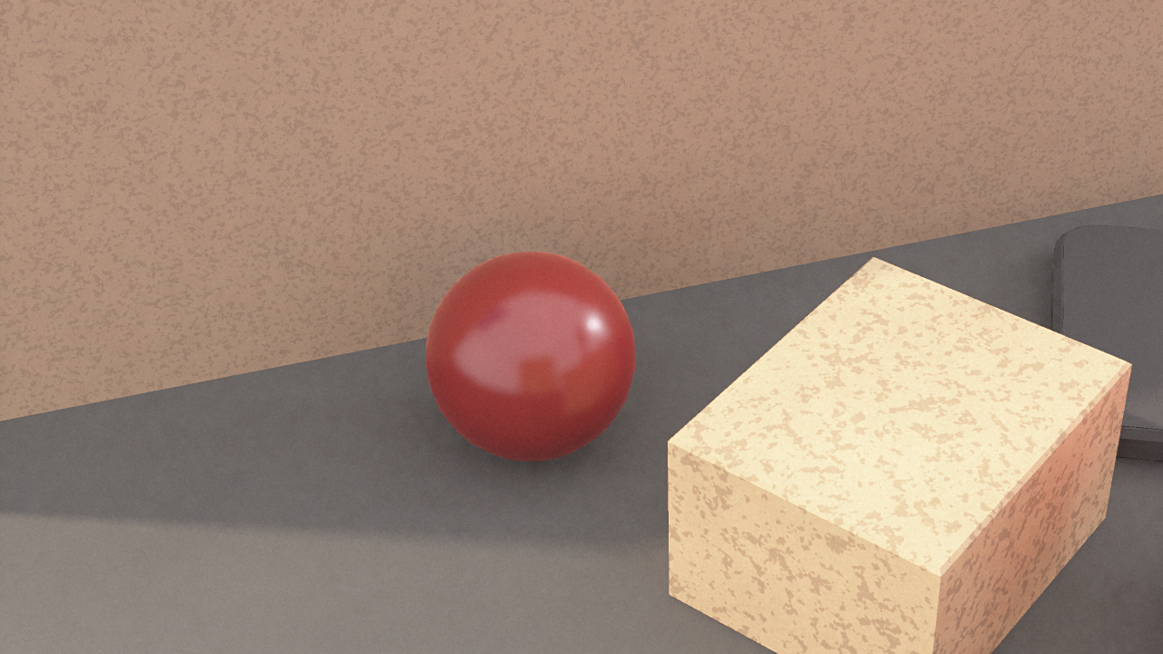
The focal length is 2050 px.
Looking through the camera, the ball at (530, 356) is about 397 mm away.
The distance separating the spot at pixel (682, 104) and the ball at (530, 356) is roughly 75 mm.
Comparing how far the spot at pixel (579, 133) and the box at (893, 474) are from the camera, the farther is the spot at pixel (579, 133).
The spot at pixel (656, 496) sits 416 mm from the camera.
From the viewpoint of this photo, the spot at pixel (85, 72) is 397 mm away.
